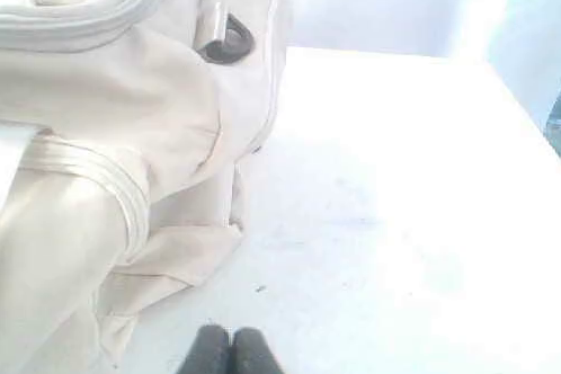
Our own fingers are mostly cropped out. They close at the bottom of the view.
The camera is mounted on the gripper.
Relative to where the gripper currently aims, the zip at x=82, y=26 lies 0.062 m to the left and 0.067 m up.
Moving straight along its axis, the tool tip reaches the level of the zip at x=82, y=26 after 0.157 m.
